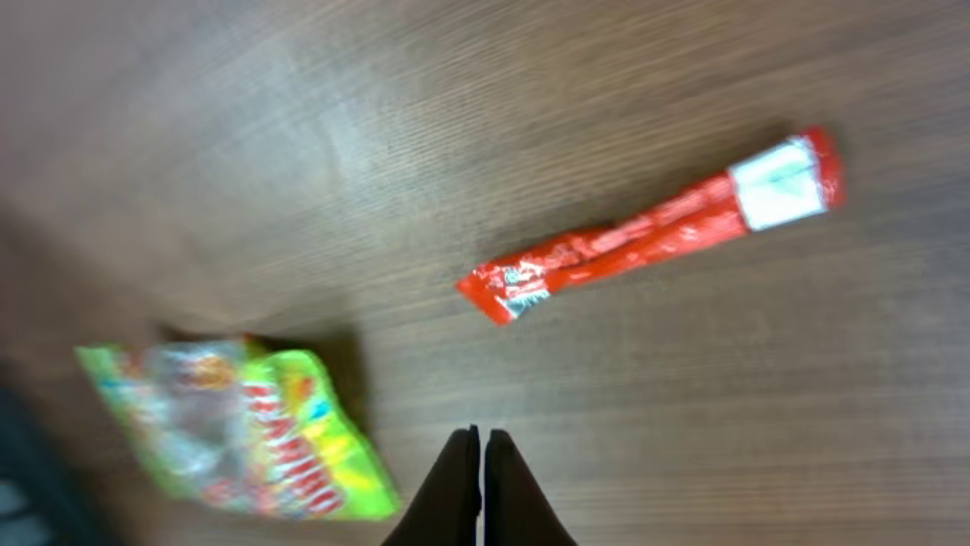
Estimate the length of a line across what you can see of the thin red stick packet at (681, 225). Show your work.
Actual span ≈ 16.0 cm
Edges: (479, 309), (840, 160)
Span in the image = sqrt((840 - 479)^2 + (309 - 160)^2) = 391 px
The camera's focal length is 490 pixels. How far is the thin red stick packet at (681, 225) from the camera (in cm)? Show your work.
Distance = focal length * actual span / span in the image = 490 * 16.0 / 391 = 20.1 cm
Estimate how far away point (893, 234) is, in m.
0.18
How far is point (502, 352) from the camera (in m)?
0.26
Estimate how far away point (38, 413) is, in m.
0.42
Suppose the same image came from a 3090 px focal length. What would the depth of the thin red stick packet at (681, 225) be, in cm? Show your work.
Distance = focal length * actual span / span in the image = 3090 * 16.0 / 391 = 126.4 cm
